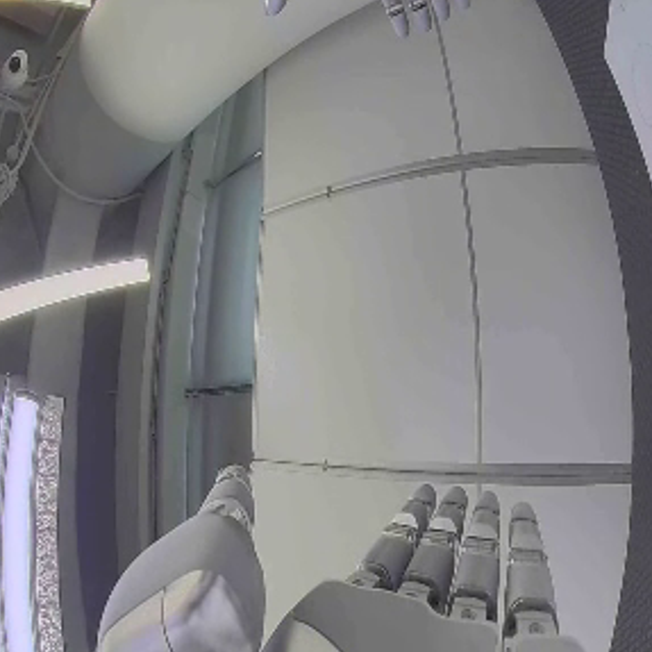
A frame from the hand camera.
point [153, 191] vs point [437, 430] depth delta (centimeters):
100
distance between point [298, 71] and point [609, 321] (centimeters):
169
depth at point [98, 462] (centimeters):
145
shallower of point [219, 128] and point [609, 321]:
point [609, 321]
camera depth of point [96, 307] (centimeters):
164
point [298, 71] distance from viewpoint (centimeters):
154
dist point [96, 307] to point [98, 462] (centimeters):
75
